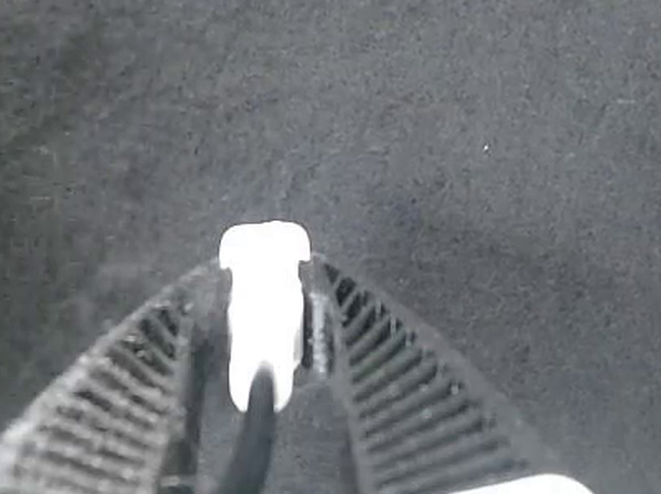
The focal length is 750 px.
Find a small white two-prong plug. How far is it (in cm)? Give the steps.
Position in the image: (262, 312)
Edge pixels: (228, 316), (302, 316)
Span in pixels = 302 - 228 = 74 px
Actual span ≈ 1.2 cm
Distance from the camera = focal length × actual span / span in pixels = 750 × 1.2 / 74 = 12.2 cm
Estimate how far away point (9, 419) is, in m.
0.17
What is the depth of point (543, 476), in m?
0.08
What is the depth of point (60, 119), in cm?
17.8
